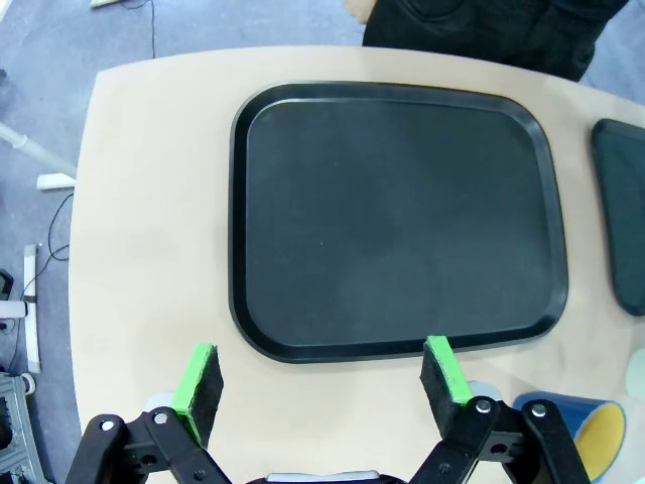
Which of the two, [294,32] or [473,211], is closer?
[473,211]

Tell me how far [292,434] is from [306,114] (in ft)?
1.01

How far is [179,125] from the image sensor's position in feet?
1.12

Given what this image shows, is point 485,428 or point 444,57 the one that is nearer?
point 485,428

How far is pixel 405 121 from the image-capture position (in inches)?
13.92

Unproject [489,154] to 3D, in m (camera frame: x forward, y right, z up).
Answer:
(0.355, 0.180, 0.101)

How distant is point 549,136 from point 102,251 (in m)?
0.52

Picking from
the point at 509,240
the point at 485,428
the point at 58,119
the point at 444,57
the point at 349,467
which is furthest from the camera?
the point at 58,119

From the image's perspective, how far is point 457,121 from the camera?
358 millimetres

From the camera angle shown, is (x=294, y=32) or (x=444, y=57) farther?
(x=294, y=32)

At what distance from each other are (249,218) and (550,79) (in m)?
0.43

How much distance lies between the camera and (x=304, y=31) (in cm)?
134.7

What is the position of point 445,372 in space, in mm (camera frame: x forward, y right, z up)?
(109, 40, -40)

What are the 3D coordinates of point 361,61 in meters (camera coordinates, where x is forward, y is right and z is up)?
(0.365, 0.044, 0.207)

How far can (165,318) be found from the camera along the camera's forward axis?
0.32 m

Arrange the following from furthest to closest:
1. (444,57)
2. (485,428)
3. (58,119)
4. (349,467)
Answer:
(58,119)
(444,57)
(349,467)
(485,428)

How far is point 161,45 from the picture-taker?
1.31m

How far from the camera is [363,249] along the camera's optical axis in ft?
1.09

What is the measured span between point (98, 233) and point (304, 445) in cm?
29.0

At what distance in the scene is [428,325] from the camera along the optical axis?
1.073ft

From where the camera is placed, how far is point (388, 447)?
31.2 cm

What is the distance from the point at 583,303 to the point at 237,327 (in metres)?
0.38

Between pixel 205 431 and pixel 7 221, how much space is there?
1.72 m
